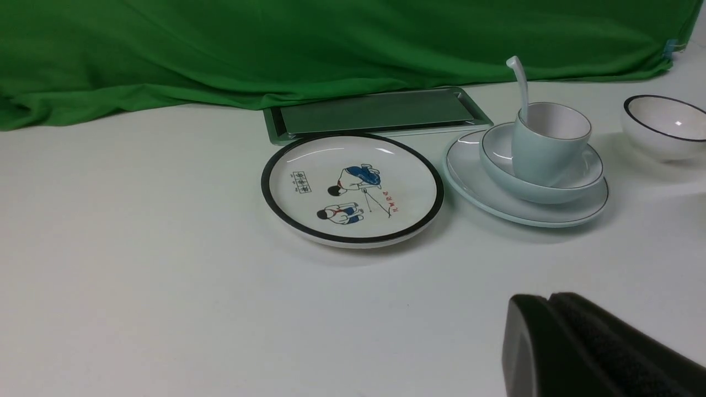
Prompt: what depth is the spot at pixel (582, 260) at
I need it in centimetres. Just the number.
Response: 48.3

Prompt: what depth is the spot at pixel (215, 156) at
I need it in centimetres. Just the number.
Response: 57.3

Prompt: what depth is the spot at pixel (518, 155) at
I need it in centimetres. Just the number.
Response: 52.3

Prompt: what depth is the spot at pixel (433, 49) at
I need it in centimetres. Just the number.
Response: 71.4

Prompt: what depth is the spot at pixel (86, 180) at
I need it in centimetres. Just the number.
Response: 52.4

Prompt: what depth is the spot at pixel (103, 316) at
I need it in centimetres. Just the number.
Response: 39.5

